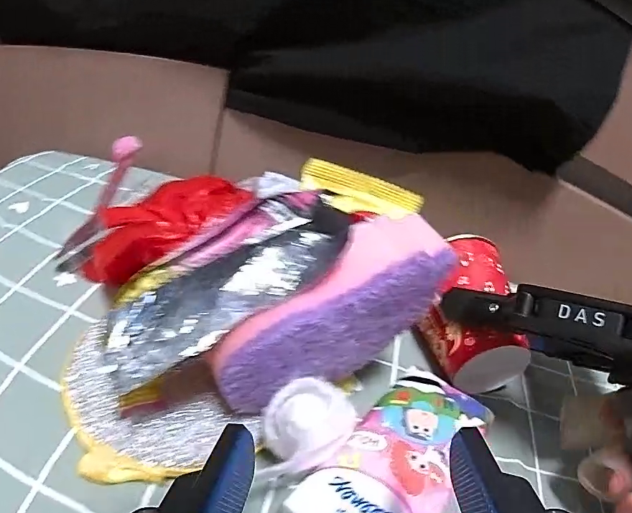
Has the black cloth at pixel (349, 21) got more than 5.8 in of space between it and the camera?
=> yep
Give me the depth of the silver foil wrapper at pixel (220, 293). A rough figure will do.
=> roughly 6 in
Who's farther from the camera here, the yellow packet at pixel (360, 186) or the white fluffy wad at pixel (309, 415)?
=> the yellow packet
closest to cam between the cup at pixel (472, 354) and the pink tissue pack at pixel (385, 480)?
=> the pink tissue pack
Could you estimate how far point (115, 39) is from the camera? A rough figure will do.
=> roughly 14 in
the depth at the pink-purple sponge at pixel (335, 308)? A rough figure will do.
=> roughly 6 in
Does the gap between the lens and point (428, 298) exceed 3 in?
=> yep
what depth is the red plastic bag at pixel (162, 222) at
A rough figure will do.
=> roughly 8 in
